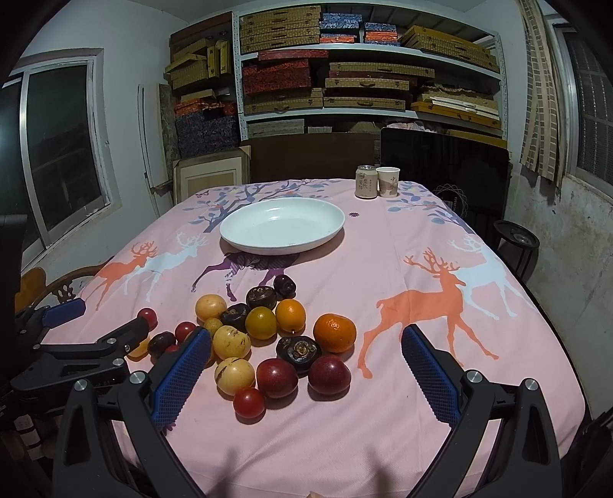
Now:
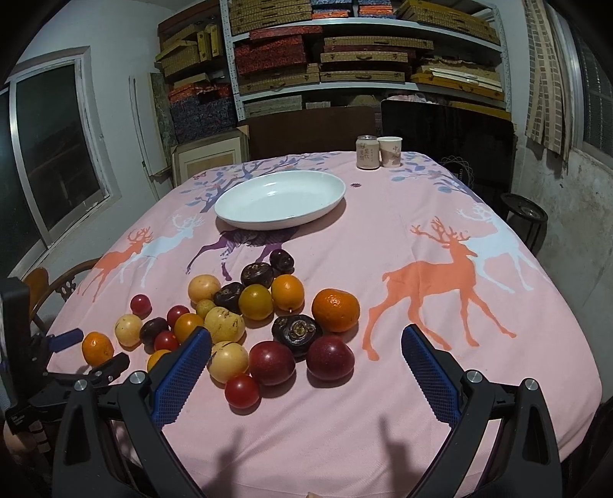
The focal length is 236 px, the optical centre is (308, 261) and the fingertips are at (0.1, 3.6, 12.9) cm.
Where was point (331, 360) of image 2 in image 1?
[331, 376]
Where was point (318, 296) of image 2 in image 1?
[320, 320]
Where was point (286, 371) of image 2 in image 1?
[290, 386]
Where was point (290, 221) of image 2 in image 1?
[292, 248]
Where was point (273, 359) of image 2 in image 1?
[278, 375]
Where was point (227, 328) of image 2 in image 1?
[236, 345]
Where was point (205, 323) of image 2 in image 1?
[214, 339]
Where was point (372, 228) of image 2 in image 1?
[369, 258]
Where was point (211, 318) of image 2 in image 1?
[220, 336]
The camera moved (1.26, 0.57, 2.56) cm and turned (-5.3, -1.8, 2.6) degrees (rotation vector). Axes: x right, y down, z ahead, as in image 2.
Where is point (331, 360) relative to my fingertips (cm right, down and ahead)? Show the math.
Same point in image 1: (331, 376)
Lens distortion: too large to triangulate
Depth ≈ 17.1 cm
Right of the camera ≈ 1.8 cm
Down from the camera ≈ 7.7 cm
From the fingertips = (right, down, depth) − fingertips = (1.8, 7.7, 17.1) − (0.1, 3.6, 12.9) = (1.7, 4.1, 4.2) cm
Would closing now pinch that exact spot? no
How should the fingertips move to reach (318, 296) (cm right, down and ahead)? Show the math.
Same point in image 1: (320, 320)
Lens distortion: small
Corrected for the turn = (320, 320) rotated by (5.3, 1.8, -2.6) degrees = (329, 297)
Shift in x = 329 − 318 = 11 px
Pixels from centre = 329 − 308 = 21 px
Depth = (focal length × move right − pixels from centre × move ahead) ÷ shift = (236 × 1.26 − 21 × 2.56) ÷ 11 = (297.36 − 53.76) ÷ 11 = 243.6 ÷ 11 = 22.1 cm
Right of the camera = (x − centre x) × depth ÷ focal length = (318 − 308) × 22.1 ÷ 236 = 0.9 cm
Down from the camera = (y − centre y) × depth ÷ focal length = (296 − 261) × 22.1 ÷ 236 = 3.3 cm
From the fingertips = (right, down, depth) − fingertips = (0.9, 3.3, 22.1) − (0.1, 3.6, 12.9) = (0.8, -0.3, 9.2) cm
Would closing now pinch that exact spot? no
